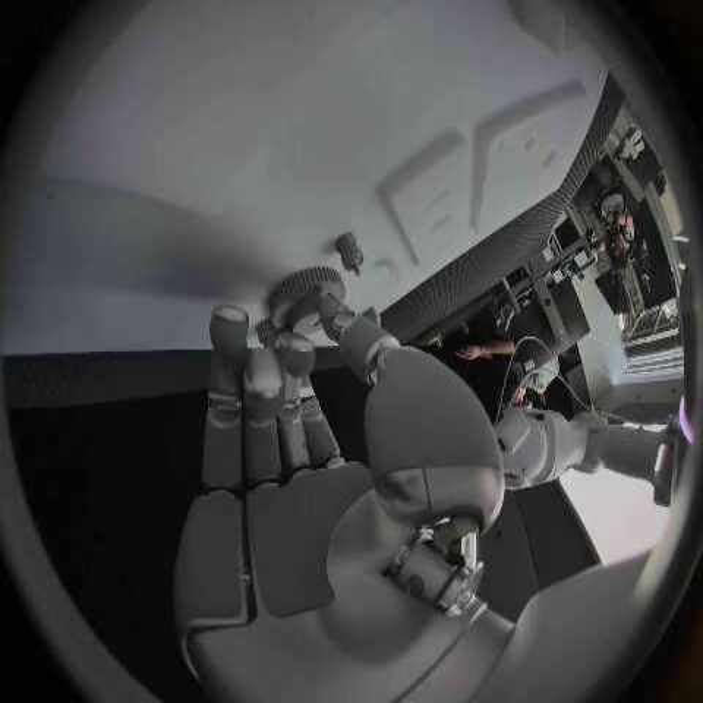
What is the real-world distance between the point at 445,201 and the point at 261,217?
112 millimetres

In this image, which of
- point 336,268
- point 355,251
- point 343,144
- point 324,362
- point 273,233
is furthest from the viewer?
point 324,362

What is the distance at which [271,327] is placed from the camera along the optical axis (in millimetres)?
152

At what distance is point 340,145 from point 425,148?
45 millimetres

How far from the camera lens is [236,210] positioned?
0.223ft

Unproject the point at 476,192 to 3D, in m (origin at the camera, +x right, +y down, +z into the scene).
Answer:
(0.098, -0.095, 0.110)

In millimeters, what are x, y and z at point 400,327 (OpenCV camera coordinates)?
(125, -44, 436)

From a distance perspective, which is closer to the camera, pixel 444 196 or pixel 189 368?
pixel 444 196

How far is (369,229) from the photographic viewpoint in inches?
4.62

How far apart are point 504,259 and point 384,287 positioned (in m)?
0.33

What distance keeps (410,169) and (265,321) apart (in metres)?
0.13

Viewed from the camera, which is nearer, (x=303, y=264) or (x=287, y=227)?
(x=287, y=227)

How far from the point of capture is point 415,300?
0.31m

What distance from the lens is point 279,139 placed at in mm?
51

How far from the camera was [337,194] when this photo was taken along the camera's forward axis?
8.5cm

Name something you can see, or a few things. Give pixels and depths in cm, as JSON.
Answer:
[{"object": "small gear", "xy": [303, 287], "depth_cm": 12.3}]

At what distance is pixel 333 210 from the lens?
0.305ft

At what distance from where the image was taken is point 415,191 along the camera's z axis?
9.0cm
